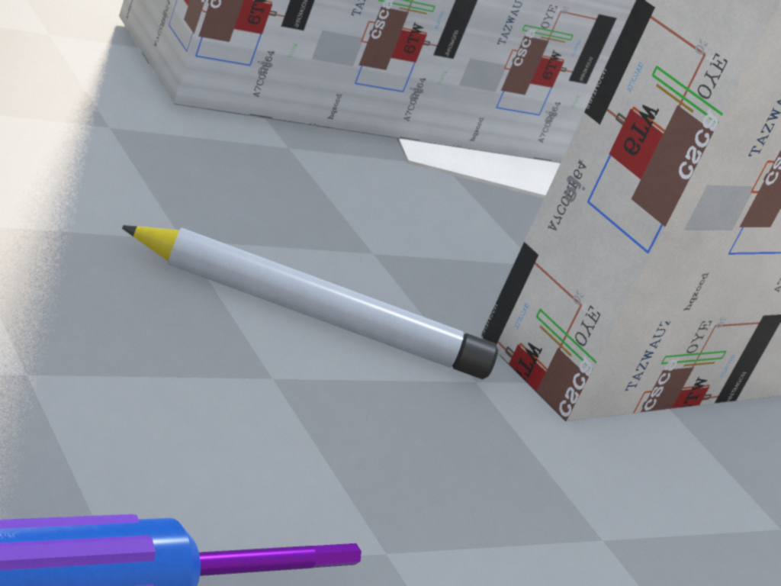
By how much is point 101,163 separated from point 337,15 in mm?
91

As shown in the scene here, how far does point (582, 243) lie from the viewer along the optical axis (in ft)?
1.20

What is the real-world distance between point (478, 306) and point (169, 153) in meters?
0.09

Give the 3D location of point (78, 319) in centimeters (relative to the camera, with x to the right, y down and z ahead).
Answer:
(-6.8, 0.6, 33.2)

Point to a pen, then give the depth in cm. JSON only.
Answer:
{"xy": [319, 299], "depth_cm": 36.5}

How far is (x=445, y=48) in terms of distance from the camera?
472 millimetres

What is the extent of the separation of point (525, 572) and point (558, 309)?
0.264 feet

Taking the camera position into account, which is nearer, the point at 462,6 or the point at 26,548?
the point at 26,548

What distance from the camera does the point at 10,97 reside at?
1.356 ft

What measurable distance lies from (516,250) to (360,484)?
0.15 m

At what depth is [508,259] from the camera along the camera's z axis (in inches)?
17.36

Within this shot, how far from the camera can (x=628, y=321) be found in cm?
36.0

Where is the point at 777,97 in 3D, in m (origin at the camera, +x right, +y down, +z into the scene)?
(0.086, -0.043, 0.341)

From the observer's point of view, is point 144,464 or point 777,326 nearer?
point 144,464

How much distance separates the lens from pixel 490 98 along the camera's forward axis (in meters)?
0.49

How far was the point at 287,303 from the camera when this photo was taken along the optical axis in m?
0.37

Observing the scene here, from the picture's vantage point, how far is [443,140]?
49.3cm

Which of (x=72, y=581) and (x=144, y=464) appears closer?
(x=72, y=581)
